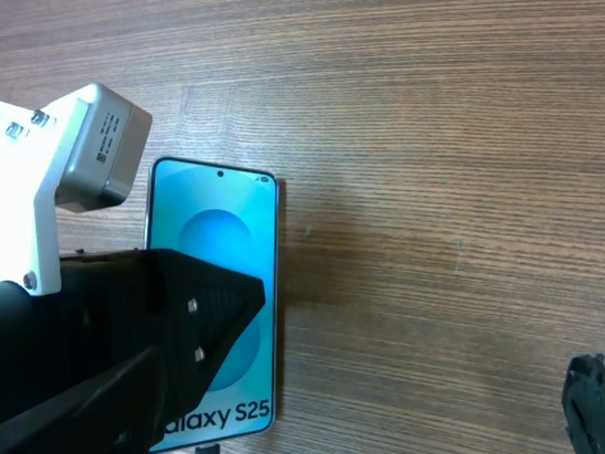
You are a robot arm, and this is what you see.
Sideways, where's the cyan phone @ 210,199 compared to the fingertips? No need to be exact.
left 0.08 m
What is the depth gap between the gripper fingertips and the cyan phone @ 210,199, along the approach direction only? No need to be exact.
approximately 0.13 m
